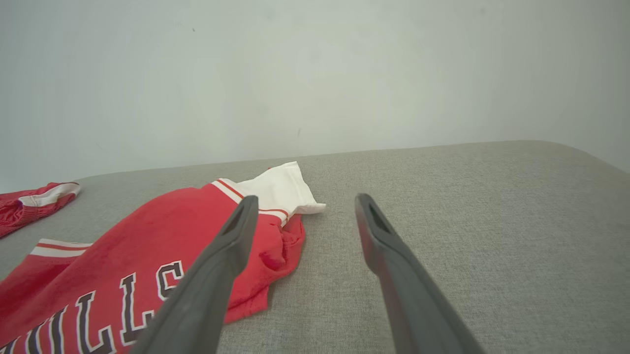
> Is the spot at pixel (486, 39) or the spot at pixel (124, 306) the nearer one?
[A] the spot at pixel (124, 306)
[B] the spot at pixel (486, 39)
A
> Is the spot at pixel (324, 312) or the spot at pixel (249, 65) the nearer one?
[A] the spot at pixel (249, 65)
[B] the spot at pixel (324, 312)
B
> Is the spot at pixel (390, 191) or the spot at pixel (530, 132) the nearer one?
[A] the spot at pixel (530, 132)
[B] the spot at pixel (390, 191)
B
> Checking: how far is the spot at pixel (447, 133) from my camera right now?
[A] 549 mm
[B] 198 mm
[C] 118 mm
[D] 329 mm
A
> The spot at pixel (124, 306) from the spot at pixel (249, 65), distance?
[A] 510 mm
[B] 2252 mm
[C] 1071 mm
A
